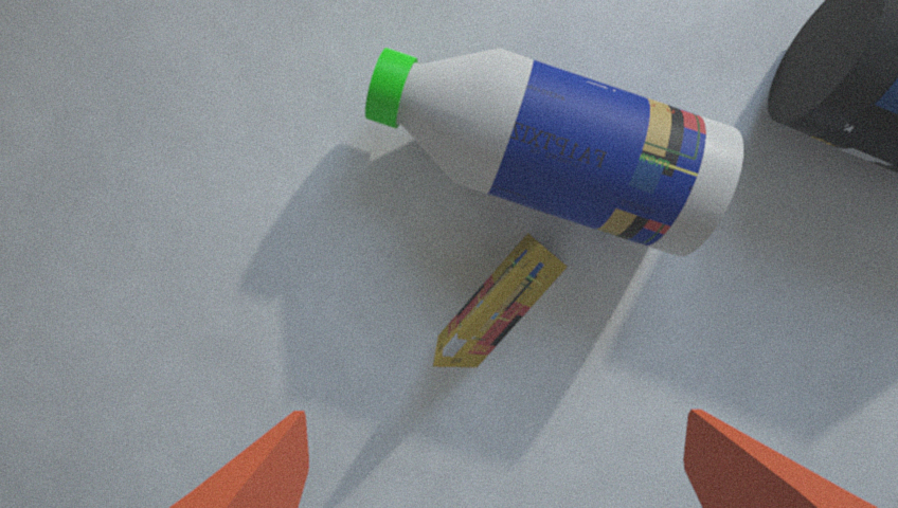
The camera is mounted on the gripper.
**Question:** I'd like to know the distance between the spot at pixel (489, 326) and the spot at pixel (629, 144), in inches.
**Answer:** 3.8 inches

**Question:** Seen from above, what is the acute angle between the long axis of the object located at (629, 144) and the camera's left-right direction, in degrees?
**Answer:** 18 degrees

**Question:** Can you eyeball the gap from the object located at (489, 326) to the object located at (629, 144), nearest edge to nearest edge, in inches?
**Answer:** 0.5 inches

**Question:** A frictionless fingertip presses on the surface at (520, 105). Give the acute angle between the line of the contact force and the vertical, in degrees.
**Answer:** 14 degrees

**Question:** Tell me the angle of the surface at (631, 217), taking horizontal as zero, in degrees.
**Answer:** 43 degrees

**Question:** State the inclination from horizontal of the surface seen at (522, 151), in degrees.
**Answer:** 19 degrees

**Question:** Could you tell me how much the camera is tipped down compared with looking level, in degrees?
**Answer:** 82 degrees

